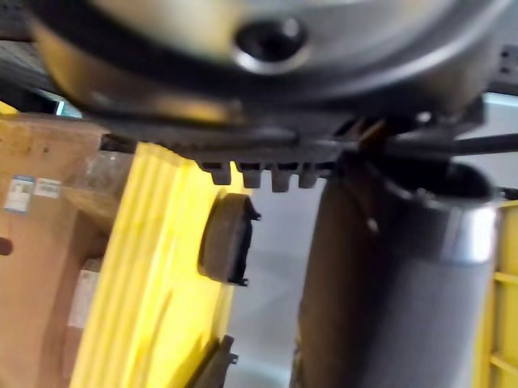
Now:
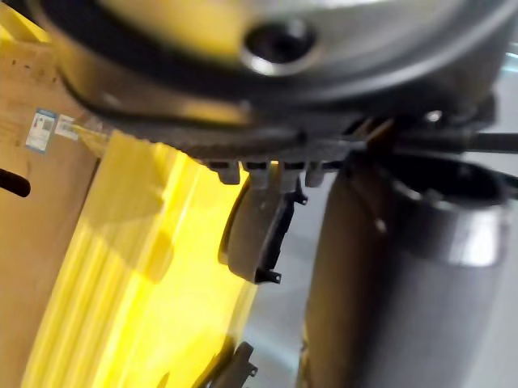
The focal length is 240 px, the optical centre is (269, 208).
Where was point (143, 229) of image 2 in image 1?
[153, 242]
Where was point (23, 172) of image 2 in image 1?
[4, 233]
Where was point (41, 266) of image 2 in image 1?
[30, 315]
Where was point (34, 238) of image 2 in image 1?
[20, 291]
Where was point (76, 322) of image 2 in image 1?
[112, 312]
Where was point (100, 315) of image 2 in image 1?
[129, 303]
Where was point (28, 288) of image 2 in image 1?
[18, 340]
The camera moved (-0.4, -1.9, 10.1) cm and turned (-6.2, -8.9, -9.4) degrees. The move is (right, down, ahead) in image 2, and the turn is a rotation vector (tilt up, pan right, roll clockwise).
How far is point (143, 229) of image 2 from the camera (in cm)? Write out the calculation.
Match in image 1: (153, 242)
Lens distortion: small
Corrected for the turn = (153, 242) rotated by (6.2, 8.9, 9.4) degrees = (195, 199)
Parallax in x = 195 - 143 = 52 px
Pixels from centre = 195 - 269 = -74 px
Depth = (focal length * move right - pixels from centre * move ahead) / parallax = (240 * (-0.4) - (-74) * 10.1) / 52 = (-96 - (-747.4)) / 52 = 651.4 / 52 = 12.5 cm
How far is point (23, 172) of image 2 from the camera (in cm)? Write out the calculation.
Match in image 1: (4, 233)
Lens distortion: too large to triangulate
Depth ≈ 36.4 cm
